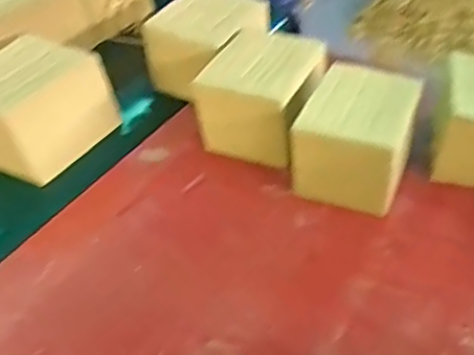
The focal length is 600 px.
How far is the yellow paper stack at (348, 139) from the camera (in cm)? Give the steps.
Endpoints: (368, 67), (334, 205)
Real span ~ 17.9 cm
Span in pixels = sqrt((368 - 334)**2 + (205 - 67)**2) = 142 px
Distance from the camera = focal length * real span / span in pixels = 600 * 17.9 / 142 = 75.6 cm
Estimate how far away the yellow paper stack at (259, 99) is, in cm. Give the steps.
Endpoints: (267, 32), (267, 166)
Real span ~ 18.2 cm
Span in pixels = 166 - 32 = 134 px
Distance from the camera = focal length * real span / span in pixels = 600 * 18.2 / 134 = 81.5 cm
